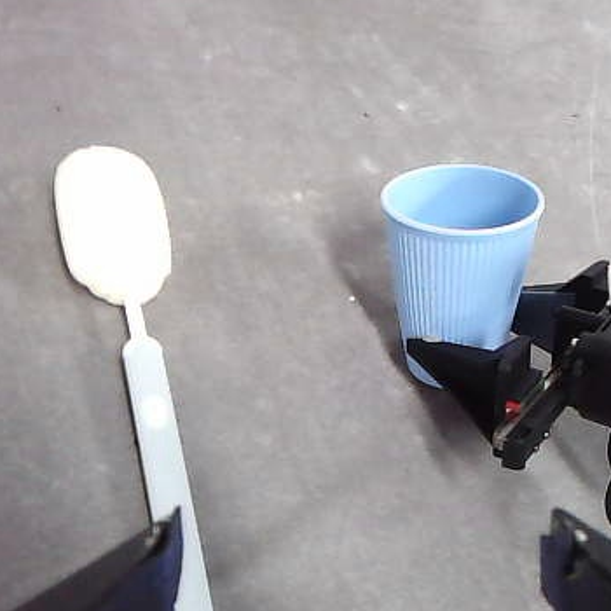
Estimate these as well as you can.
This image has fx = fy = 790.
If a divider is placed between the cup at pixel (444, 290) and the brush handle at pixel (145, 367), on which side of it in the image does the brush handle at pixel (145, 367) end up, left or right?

left

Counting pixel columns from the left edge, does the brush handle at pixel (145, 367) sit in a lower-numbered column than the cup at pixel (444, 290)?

yes

